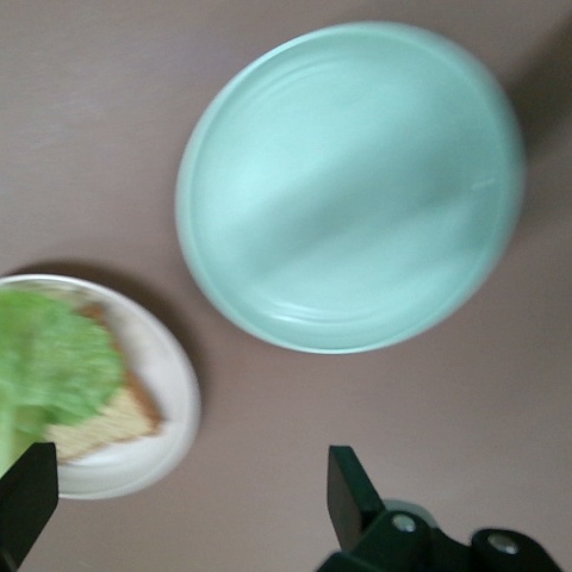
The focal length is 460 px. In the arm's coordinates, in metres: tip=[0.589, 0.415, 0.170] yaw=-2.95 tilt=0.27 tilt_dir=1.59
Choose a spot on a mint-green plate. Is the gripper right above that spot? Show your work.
Mint-green plate: pixel (350, 184)
Spot straight below the gripper: (219, 296)
Gap right in the picture ≈ 0.083 m
Gap up in the picture ≈ 0.069 m
Picture right, in the arm's axes = (cos(yaw), sin(yaw)) = (cos(-2.95), sin(-2.95)) = (-0.982, -0.190)
Picture up, in the arm's axes = (-sin(yaw), cos(yaw)) = (0.190, -0.982)
Move = gap right × picture right + gap up × picture up = 0.083 × (-0.982, -0.190) + 0.069 × (0.190, -0.982) = (-0.068, -0.084) m
Target = tip + move = (0.589, 0.415) + (-0.068, -0.084) = (0.521, 0.331) m
Length of the move = √((-0.068)² + (-0.084)²) = 0.108 m
Lined up (within 0.02 m)? 0.108 ≥ 0.02, so no
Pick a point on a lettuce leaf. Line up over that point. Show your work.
Lettuce leaf: pixel (36, 366)
Spot straight below the gripper: (219, 296)
Gap right in the picture ≈ -0.126 m
Gap up in the picture ≈ -0.049 m
Picture right, in the arm's axes = (cos(yaw), sin(yaw)) = (cos(-2.95), sin(-2.95)) = (-0.982, -0.190)
Picture up, in the arm's axes = (-sin(yaw), cos(yaw)) = (0.190, -0.982)
Move = gap right × picture right + gap up × picture up = -0.126 × (-0.982, -0.190) + (-0.049) × (0.190, -0.982) = (0.114, 0.072) m
Target = tip + move = (0.589, 0.415) + (0.114, 0.072) = (0.703, 0.487) m
Length of the move = √(0.114² + 0.072²) = 0.135 m
Lined up already (within 0.02 m)? 0.135 ≥ 0.02, so no
